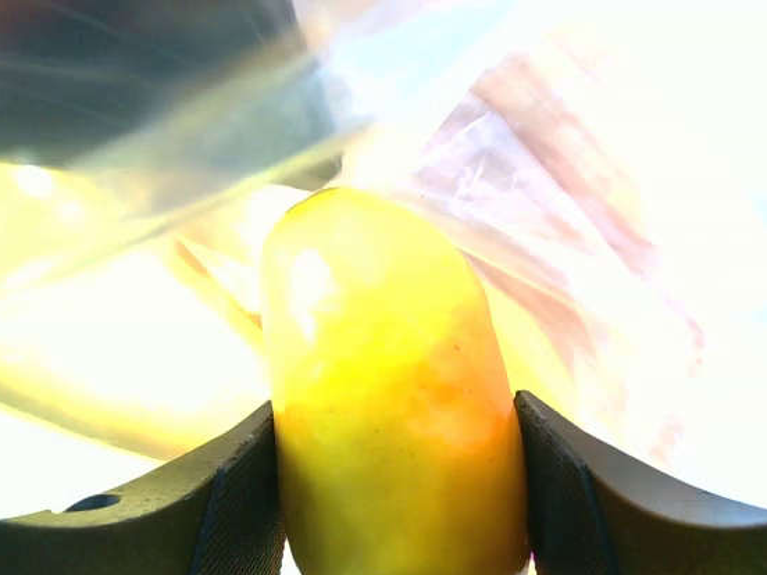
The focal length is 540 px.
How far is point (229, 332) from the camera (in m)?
0.23
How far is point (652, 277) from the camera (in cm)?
22.8
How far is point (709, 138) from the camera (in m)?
0.22
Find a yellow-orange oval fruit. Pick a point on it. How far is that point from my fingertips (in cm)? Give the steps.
Where the fingertips would meet: pixel (408, 404), depth: about 14.9 cm
Yellow-orange oval fruit: pixel (400, 452), depth: about 10.3 cm
Forward = object depth - fingertip depth = 10.3 - 14.9 = -4.6 cm
Right of the fingertips: about -0.1 cm
Down from the fingertips: about 0.3 cm
Total distance = sqrt(forward^2 + right^2 + down^2) = sqrt((-4.6)^2 + (-0.1)^2 + 0.3^2) = 4.6 cm
